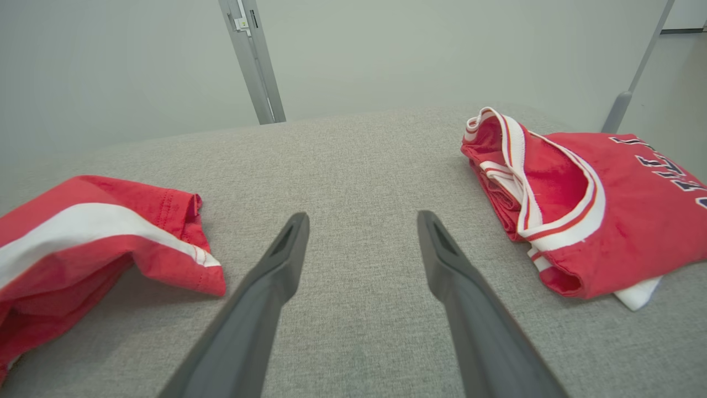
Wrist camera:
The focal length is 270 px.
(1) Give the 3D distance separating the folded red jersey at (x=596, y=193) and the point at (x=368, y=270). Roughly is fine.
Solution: 17 cm
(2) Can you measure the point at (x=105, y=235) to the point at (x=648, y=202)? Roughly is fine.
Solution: 35 cm
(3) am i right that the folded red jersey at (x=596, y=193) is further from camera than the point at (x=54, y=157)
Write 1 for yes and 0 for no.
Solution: 0
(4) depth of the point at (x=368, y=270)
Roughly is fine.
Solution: 19 cm
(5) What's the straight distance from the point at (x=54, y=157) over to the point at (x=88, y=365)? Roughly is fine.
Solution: 44 cm
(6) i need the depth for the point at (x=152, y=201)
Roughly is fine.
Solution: 20 cm
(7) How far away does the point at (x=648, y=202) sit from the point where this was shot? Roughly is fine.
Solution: 18 cm
